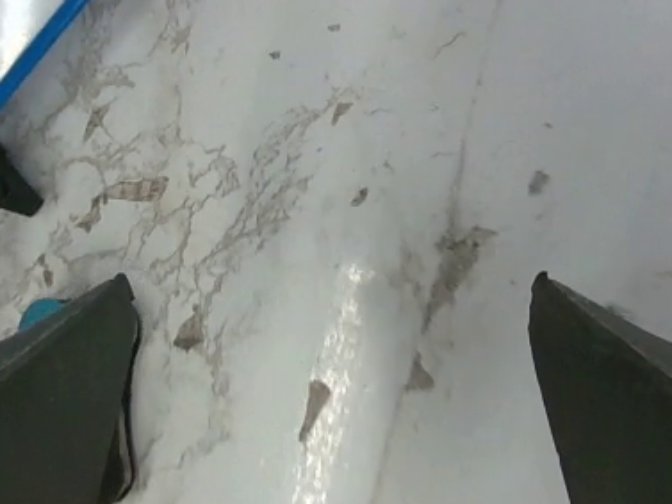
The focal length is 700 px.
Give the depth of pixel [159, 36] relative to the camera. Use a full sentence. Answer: Looking through the camera, pixel [159, 36] is about 25.7 centimetres away.
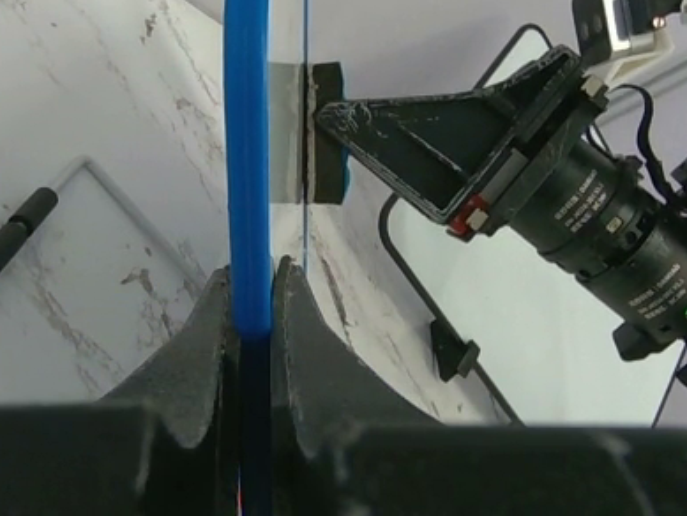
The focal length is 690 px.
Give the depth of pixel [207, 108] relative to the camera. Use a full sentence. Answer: Looking through the camera, pixel [207, 108] is about 45.0 centimetres away.
